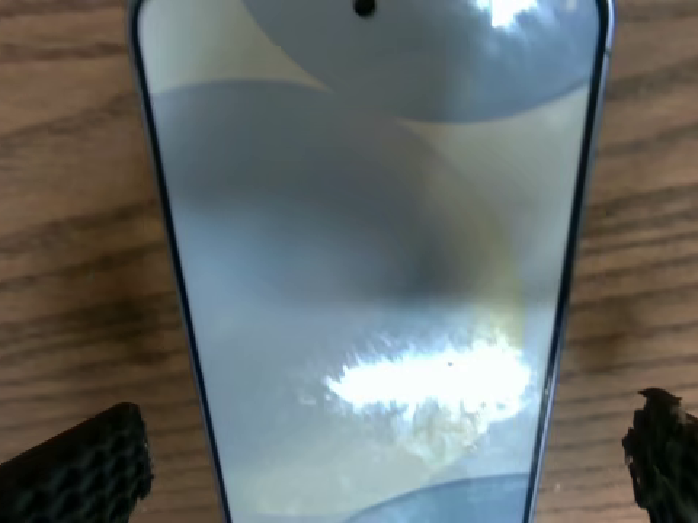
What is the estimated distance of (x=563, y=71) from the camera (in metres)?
0.076

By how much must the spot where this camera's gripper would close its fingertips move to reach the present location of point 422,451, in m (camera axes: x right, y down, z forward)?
(0.012, 0.009, 0.010)

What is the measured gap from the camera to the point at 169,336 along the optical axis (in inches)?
4.22

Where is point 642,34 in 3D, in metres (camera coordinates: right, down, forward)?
(0.050, -0.039, 0.077)

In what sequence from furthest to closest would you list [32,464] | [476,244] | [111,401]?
[111,401]
[476,244]
[32,464]

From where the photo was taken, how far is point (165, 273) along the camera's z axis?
101 millimetres

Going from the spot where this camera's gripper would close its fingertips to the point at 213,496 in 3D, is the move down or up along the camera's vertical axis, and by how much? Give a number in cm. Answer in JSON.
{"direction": "down", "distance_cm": 2.8}

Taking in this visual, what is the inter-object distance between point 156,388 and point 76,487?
0.043 metres

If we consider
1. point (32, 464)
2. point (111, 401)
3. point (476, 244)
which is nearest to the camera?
point (32, 464)

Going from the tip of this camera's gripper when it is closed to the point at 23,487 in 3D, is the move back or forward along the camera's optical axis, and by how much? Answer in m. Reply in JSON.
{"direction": "back", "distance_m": 0.033}

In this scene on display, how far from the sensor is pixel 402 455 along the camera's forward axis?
10.6cm

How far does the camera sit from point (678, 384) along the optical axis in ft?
0.341

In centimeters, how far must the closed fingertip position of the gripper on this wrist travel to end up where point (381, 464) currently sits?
1.8

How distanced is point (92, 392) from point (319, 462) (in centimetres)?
5.7

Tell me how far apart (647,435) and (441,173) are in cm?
6.4

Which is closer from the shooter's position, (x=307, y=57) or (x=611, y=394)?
(x=307, y=57)

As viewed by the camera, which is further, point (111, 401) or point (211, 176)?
point (111, 401)

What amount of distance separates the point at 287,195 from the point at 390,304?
2.9 centimetres

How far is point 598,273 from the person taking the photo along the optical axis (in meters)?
0.095

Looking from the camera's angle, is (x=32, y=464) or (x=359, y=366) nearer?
(x=32, y=464)

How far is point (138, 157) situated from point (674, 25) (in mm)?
98

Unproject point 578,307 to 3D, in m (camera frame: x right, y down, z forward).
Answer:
(0.049, 0.010, 0.098)

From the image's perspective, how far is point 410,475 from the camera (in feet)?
0.355

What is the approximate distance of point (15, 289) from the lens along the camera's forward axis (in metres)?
0.105

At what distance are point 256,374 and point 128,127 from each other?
0.179 feet

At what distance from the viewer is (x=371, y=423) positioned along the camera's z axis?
4.06 inches

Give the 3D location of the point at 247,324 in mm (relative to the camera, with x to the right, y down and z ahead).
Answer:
(-20, 13, 97)
